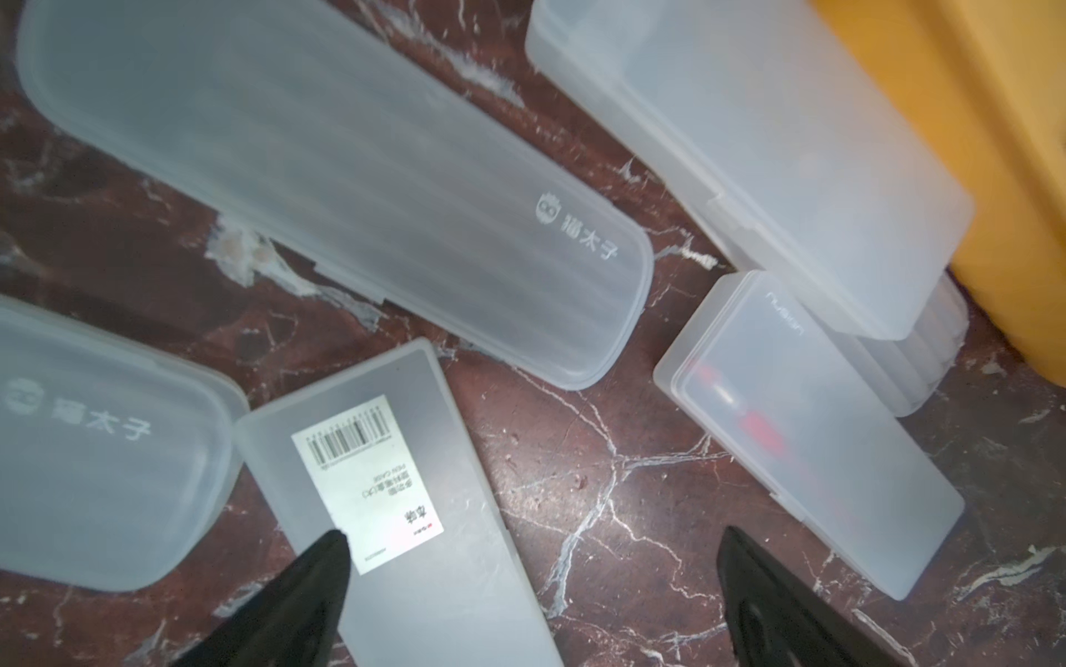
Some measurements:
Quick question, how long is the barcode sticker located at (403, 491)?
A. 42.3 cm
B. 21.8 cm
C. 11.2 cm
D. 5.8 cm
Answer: D
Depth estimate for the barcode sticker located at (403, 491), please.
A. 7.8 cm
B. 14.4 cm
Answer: B
